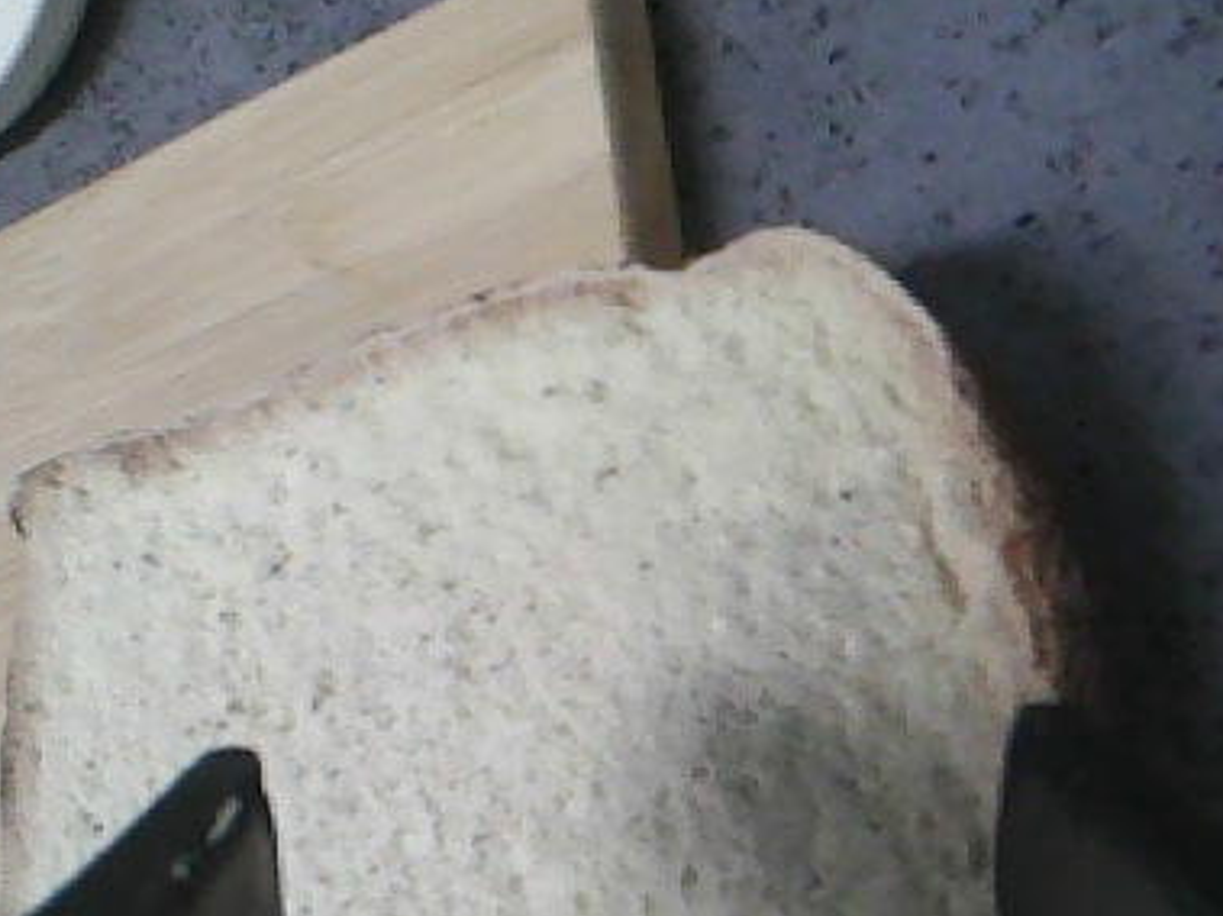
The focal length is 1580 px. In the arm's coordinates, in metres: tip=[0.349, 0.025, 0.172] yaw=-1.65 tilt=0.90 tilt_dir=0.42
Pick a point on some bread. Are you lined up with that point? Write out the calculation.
Bread: pixel (617, 611)
Where the gripper would land if lowered vertically: (862, 892)
Gap right in the image: about -0.024 m
Gap up in the image: about 0.029 m
Image right, in the arm's axes = (cos(yaw), sin(yaw)) = (cos(-1.65), sin(-1.65)) = (-0.079, -0.997)
Image up, in the arm's axes = (-sin(yaw), cos(yaw)) = (0.997, -0.079)
Move = gap right * image right + gap up * image up = -0.024 * (-0.079, -0.997) + 0.029 * (0.997, -0.079) = (0.031, 0.022) m
Target = tip + move = (0.349, 0.025) + (0.031, 0.022) = (0.380, 0.047) m
Distance to move = sqrt(0.031^2 + 0.022^2) = 0.038 m
Lined up (within 0.02 m)? 0.038 >= 0.02, so no
